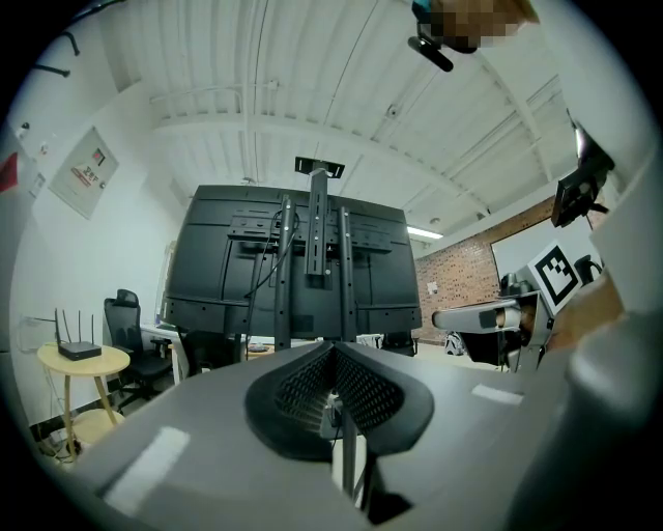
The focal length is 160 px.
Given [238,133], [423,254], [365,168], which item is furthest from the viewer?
[423,254]

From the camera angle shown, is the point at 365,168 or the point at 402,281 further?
the point at 365,168

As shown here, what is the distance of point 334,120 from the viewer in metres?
1.30

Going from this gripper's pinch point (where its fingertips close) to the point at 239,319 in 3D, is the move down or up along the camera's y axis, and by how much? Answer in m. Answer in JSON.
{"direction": "down", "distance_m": 0.143}

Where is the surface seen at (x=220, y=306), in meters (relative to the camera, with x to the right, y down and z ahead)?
(-0.392, 0.146, 0.481)

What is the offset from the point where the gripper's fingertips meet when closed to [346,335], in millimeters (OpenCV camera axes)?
(43, 165, 351)

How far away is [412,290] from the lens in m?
0.72

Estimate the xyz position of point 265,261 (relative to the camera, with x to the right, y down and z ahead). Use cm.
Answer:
(-24.2, -1.4, 56.3)

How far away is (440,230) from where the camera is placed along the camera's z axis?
329.9 cm

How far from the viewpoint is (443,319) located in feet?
0.53

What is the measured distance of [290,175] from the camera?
6.617 feet

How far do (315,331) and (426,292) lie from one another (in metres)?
4.23

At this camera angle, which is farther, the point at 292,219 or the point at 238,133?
the point at 238,133

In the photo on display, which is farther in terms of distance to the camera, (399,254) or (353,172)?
(353,172)

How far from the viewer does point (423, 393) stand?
3.9 cm

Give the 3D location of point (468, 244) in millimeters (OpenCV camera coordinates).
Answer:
(3103, -477, 2805)

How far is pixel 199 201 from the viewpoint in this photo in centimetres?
59.3

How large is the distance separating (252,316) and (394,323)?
56.4 cm

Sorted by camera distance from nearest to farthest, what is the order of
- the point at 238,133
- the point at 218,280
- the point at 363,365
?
the point at 363,365
the point at 218,280
the point at 238,133

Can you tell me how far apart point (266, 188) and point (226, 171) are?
6.051 ft

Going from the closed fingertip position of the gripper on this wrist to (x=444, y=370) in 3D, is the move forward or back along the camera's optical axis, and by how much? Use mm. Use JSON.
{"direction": "back", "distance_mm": 59}

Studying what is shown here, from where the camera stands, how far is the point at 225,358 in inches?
32.69

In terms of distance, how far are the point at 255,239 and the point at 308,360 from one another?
54.2 cm

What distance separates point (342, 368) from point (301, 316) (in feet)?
1.55

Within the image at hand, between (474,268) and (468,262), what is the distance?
0.19 m

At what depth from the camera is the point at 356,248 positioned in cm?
61.8

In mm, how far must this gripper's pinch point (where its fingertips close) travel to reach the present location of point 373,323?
542
